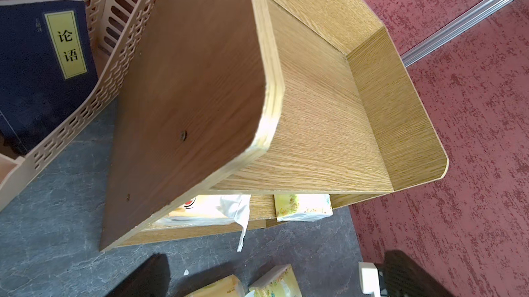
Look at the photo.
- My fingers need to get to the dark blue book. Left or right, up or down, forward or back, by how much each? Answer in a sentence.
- Go 11.9 inches left, 1.7 inches up and 8.6 inches forward.
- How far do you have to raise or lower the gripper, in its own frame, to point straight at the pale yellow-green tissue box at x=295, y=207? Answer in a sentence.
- The up/down offset of the pale yellow-green tissue box at x=295, y=207 from the tool axis, in the tool frame, is 6.0 inches down.
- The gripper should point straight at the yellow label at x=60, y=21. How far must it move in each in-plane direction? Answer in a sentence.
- I'd say 10.6 inches left and 3.1 inches up.
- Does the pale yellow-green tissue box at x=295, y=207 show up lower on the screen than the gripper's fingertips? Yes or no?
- No.
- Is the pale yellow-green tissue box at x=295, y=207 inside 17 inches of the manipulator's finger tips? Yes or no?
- yes
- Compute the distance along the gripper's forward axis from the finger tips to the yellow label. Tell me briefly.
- 9.9 inches along the approach axis.
